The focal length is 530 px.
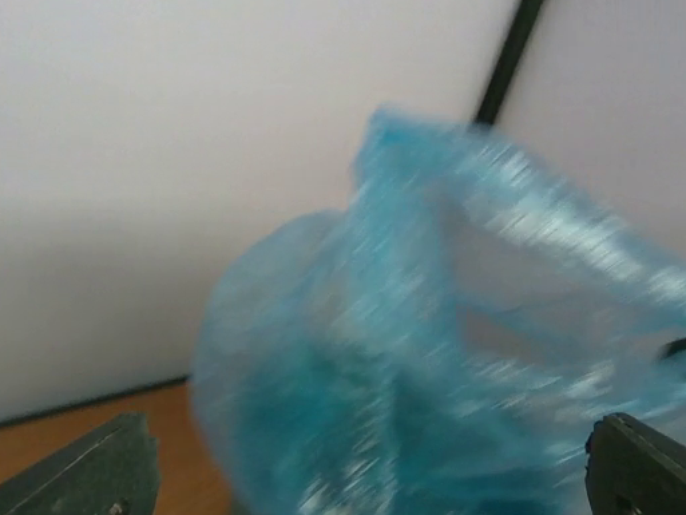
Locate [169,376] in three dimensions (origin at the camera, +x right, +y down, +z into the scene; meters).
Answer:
(-0.247, 0.170, 0.756)

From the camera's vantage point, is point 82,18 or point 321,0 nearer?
point 82,18

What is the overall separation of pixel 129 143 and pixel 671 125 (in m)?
0.656

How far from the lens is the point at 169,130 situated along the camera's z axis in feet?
1.851

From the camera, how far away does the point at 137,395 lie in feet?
2.258

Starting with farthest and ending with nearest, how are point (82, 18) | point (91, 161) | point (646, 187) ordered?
point (646, 187) > point (91, 161) > point (82, 18)

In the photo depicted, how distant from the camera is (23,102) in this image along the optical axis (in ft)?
1.557

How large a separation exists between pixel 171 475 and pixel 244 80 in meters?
0.452

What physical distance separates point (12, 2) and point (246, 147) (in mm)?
261

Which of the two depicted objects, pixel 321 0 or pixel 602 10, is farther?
pixel 602 10

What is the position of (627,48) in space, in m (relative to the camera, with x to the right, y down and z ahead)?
(0.384, -0.282, 0.683)

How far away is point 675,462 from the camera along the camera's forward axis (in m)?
0.068

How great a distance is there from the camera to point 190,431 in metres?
0.660

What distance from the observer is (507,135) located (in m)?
0.841

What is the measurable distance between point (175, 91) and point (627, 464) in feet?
1.819

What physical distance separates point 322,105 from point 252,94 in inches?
3.94

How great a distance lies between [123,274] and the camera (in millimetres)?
626

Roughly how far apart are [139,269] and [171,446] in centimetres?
21.6

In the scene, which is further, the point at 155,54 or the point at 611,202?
the point at 611,202

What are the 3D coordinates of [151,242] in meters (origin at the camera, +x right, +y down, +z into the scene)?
(-0.224, -0.017, 0.625)

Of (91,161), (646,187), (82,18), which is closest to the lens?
(82,18)

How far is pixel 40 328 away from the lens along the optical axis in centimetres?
60.3

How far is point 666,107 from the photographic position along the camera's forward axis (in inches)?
25.75
